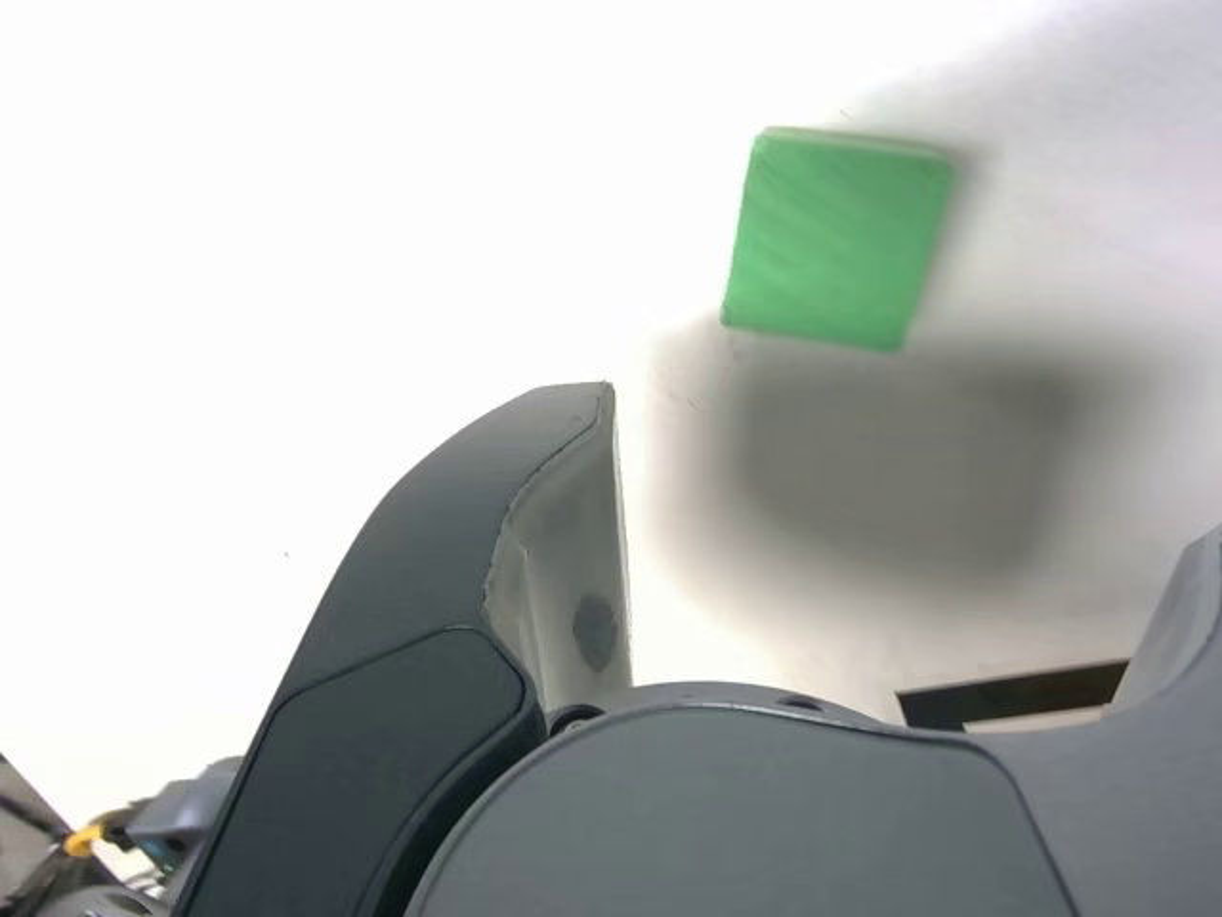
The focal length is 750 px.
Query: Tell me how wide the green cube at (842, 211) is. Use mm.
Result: 47 millimetres
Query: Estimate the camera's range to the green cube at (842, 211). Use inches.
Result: 7.1 inches
